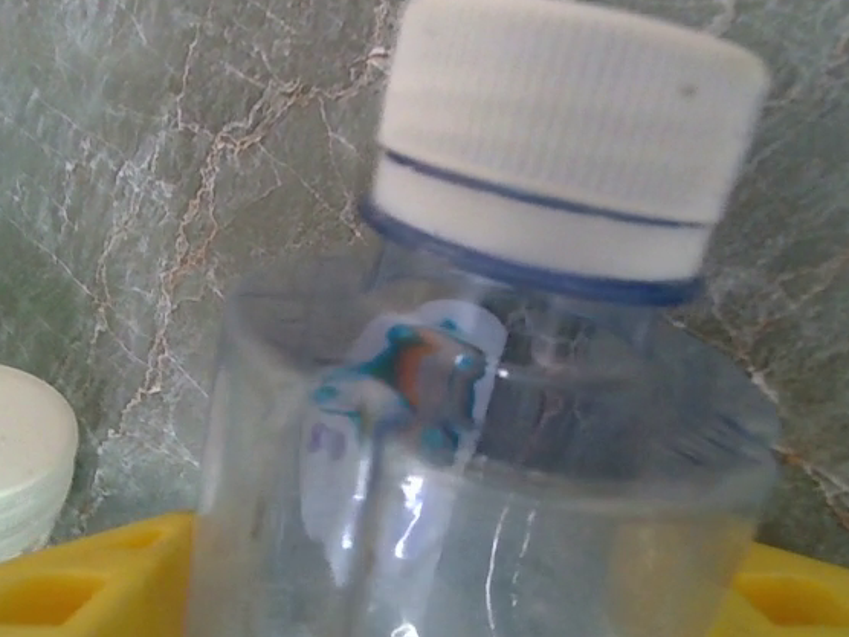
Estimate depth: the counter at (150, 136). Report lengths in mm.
114 millimeters
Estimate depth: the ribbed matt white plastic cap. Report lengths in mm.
71 millimeters
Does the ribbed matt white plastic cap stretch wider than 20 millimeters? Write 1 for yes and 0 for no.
1
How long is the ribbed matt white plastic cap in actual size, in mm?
49 millimeters
